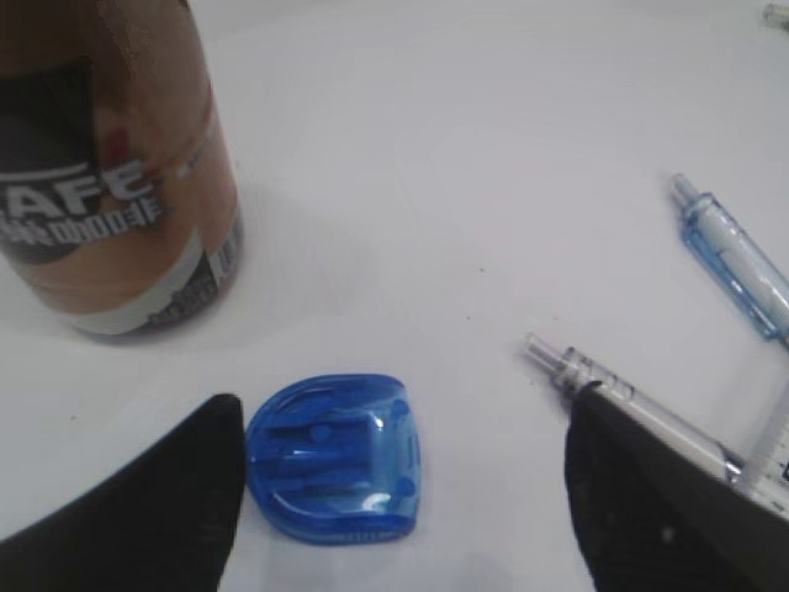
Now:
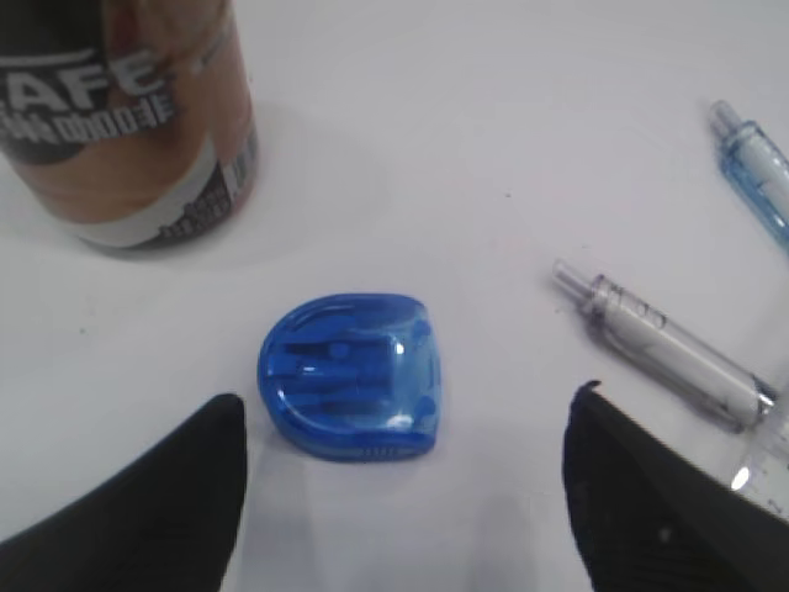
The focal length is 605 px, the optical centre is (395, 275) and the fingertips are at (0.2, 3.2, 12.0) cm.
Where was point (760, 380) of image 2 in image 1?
[726, 449]
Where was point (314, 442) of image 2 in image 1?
[298, 528]
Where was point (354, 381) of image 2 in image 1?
[336, 463]
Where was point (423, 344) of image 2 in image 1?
[402, 423]
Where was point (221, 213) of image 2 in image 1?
[208, 298]
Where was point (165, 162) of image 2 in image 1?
[154, 256]
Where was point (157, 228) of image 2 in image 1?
[146, 316]
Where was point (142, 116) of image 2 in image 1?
[132, 217]
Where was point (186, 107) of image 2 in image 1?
[173, 207]
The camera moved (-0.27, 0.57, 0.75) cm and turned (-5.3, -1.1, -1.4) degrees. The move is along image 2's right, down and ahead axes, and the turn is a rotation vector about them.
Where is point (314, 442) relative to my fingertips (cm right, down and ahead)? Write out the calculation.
Same point in image 1: (298, 528)
Lens distortion: small, but the shift is too small to rely on once the turn is undone
Depth by eye ≈ 12.9 cm
Right of the camera = (x − centre x) × depth ÷ focal length = (314 − 395) × 12.9 ÷ 605 = -1.7 cm
Down from the camera = (y − centre y) × depth ÷ focal length = (442 − 275) × 12.9 ÷ 605 = 3.6 cm
From the fingertips = (right, down, depth) − fingertips = (-1.7, 3.6, 12.9) − (0.2, 3.2, 12.0) = (-1.9, 0.4, 0.9) cm
Between the fingers? maybe
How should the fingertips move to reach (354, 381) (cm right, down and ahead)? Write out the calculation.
Same point in image 1: (336, 463)
Lens distortion: small, but the shift is too small to rely on once the turn is undone
Depth by eye ≈ 13.3 cm
Right of the camera = (x − centre x) × depth ÷ focal length = (354 − 395) × 13.3 ÷ 605 = -0.9 cm
Down from the camera = (y − centre y) × depth ÷ focal length = (381 − 275) × 13.3 ÷ 605 = 2.3 cm
From the fingertips = (right, down, depth) − fingertips = (-0.9, 2.3, 13.3) − (0.2, 3.2, 12.0) = (-1.1, -0.9, 1.3) cm
Between the fingers? maybe
